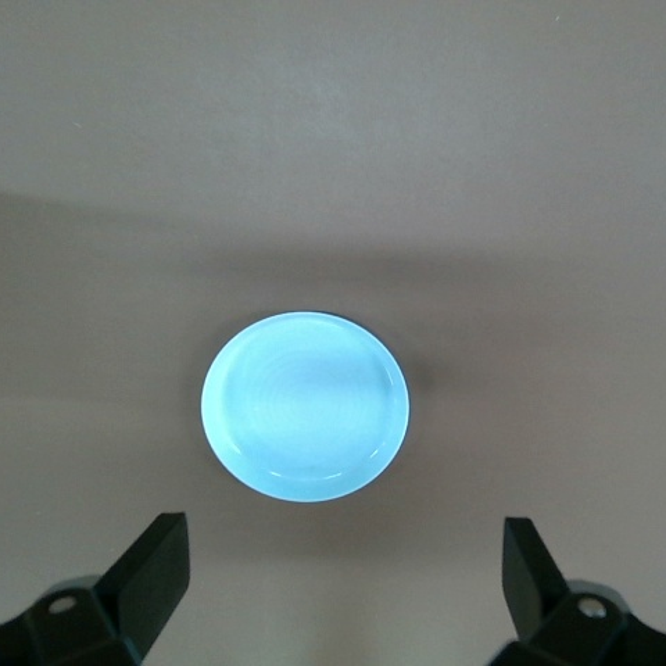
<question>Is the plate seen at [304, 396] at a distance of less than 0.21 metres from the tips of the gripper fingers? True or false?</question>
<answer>false</answer>
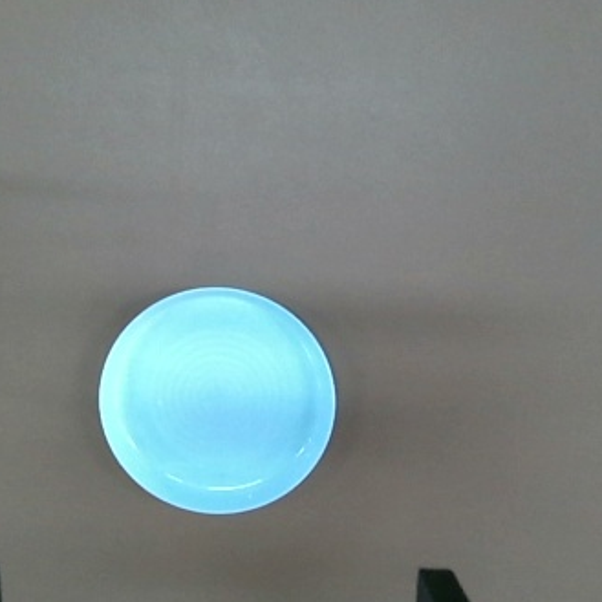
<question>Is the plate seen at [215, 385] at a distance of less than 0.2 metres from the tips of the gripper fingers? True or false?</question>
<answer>false</answer>
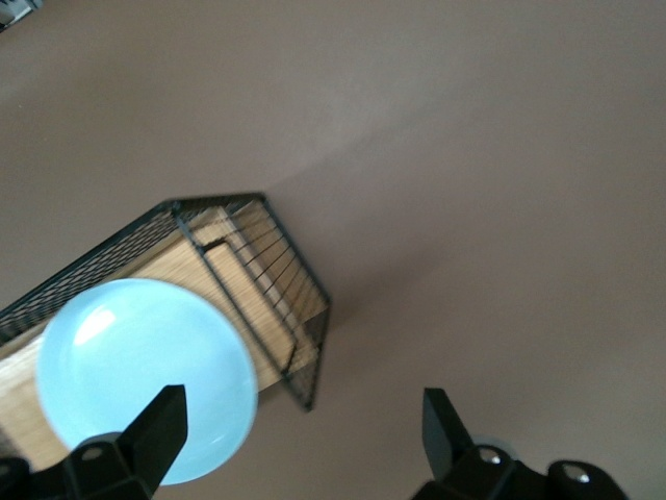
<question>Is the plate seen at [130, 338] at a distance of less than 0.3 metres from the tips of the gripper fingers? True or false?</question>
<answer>true</answer>
